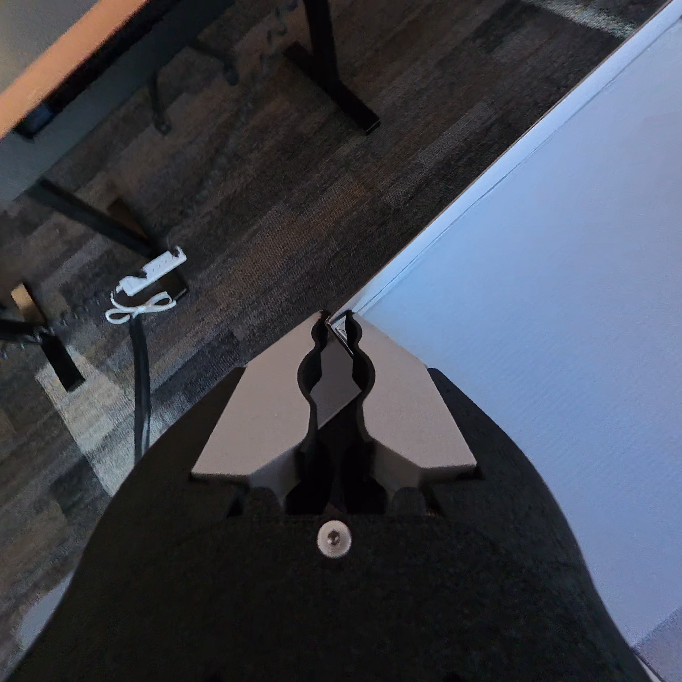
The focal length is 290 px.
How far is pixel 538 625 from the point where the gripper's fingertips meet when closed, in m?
0.128

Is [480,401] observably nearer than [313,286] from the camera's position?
Yes

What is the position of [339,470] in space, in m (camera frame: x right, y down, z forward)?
(-0.002, 0.167, 0.367)

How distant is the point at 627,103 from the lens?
0.156 m

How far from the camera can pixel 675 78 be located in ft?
0.505

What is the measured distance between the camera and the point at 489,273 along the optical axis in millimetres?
158

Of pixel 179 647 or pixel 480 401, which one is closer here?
pixel 179 647

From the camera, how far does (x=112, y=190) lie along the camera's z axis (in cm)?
131.4

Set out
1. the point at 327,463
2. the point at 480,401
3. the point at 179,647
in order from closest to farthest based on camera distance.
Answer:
the point at 179,647 → the point at 480,401 → the point at 327,463

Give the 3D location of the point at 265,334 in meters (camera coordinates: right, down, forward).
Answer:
(-0.301, -0.026, 1.142)

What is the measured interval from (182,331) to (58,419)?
2.160 ft

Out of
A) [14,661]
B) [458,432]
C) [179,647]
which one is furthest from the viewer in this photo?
[14,661]

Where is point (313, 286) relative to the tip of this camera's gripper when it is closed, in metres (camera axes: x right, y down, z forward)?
(-0.110, -0.204, 0.986)

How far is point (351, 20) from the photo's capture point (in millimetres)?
1262

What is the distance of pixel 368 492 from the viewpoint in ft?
0.826

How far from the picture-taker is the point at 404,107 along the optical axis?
1.184 meters

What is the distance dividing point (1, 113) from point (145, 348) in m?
0.904

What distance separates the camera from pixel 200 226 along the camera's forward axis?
1237 millimetres

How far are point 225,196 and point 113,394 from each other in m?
0.959

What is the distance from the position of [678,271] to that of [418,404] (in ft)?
0.568

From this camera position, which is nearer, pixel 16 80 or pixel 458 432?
pixel 458 432

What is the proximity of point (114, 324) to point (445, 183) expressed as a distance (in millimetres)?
1494

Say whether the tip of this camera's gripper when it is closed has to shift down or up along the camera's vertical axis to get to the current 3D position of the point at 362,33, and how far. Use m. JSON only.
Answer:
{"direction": "up", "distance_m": 1.325}

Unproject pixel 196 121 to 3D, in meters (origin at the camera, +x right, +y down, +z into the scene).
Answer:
(-0.650, -0.991, 1.290)

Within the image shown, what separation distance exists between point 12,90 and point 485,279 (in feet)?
2.359

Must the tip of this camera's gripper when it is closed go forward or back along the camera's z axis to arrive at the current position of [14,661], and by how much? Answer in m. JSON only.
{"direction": "forward", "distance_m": 0.969}

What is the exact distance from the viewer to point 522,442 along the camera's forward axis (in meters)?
0.143
